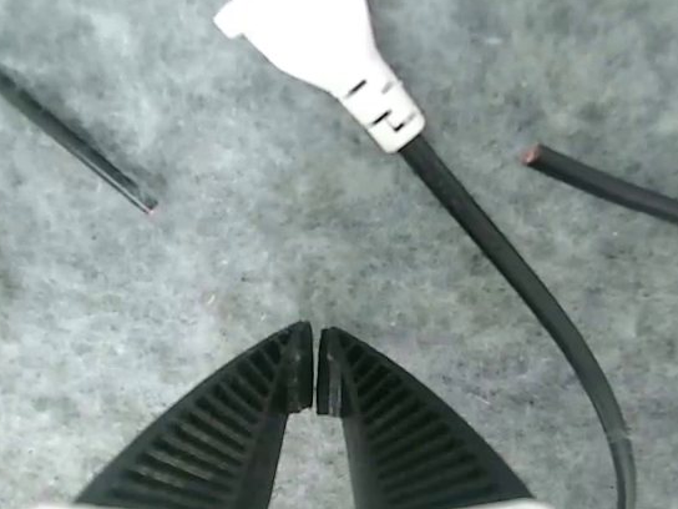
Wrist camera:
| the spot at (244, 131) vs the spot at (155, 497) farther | the spot at (244, 131) |
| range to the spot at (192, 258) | 0.120 meters |
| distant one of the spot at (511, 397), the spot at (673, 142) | the spot at (511, 397) |
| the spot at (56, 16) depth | 0.104 meters |
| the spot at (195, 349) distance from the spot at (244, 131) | 0.051 meters |
